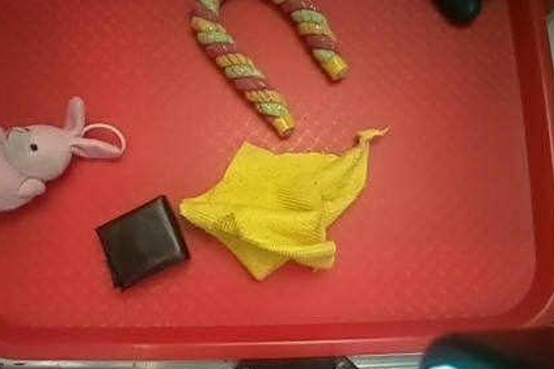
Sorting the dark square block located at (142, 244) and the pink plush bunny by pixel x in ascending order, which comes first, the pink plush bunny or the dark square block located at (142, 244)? the pink plush bunny
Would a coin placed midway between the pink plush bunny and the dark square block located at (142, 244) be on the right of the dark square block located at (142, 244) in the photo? no
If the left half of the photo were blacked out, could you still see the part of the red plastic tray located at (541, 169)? yes
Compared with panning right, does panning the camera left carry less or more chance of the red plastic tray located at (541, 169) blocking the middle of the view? less
